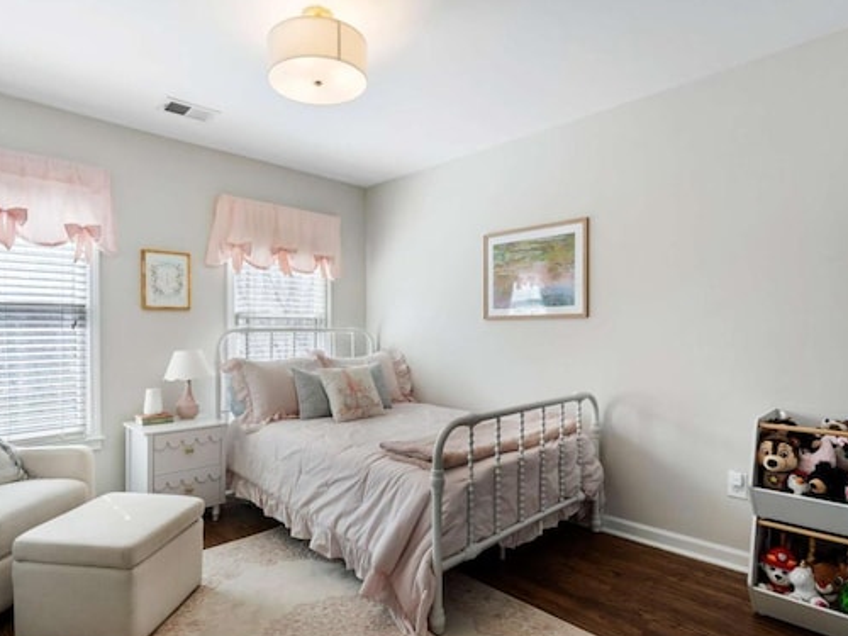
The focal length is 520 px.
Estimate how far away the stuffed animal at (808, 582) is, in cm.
206.2
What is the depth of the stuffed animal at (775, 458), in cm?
221.1
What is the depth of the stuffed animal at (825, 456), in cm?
214.6
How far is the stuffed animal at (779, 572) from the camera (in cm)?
215.2
